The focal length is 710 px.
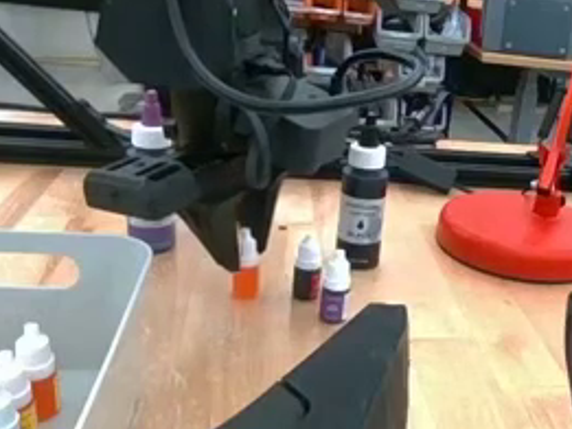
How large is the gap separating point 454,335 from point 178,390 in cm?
17.7

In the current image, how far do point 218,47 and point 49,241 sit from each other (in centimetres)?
14.2

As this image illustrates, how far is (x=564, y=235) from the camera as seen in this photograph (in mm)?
555

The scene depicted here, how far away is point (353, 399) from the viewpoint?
0.07 metres

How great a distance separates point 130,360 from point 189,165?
0.370ft

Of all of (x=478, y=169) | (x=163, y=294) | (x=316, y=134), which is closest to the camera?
(x=316, y=134)

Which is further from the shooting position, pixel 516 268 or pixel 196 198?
pixel 516 268

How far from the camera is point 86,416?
270 mm

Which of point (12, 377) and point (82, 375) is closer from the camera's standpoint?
point (12, 377)

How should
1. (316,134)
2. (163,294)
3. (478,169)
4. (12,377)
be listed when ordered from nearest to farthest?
(12,377)
(316,134)
(163,294)
(478,169)

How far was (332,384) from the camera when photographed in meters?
0.07

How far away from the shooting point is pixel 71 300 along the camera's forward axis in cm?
40.8

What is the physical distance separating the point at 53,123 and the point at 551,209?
51.8cm

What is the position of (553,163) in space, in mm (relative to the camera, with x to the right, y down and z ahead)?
(222, -43, 558)

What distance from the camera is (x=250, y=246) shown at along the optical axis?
1.601 ft

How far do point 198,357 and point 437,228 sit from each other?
255mm

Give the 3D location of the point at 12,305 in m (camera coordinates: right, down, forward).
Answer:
(-0.144, 0.049, 0.413)

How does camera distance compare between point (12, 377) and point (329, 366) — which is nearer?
point (329, 366)

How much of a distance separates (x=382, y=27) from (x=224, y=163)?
2.00 meters

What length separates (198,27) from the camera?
0.33 meters

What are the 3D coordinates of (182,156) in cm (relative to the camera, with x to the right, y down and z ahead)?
(-5.4, -3.2, 40.8)

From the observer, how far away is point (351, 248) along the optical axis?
53.4 cm

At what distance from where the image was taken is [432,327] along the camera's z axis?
0.46 metres
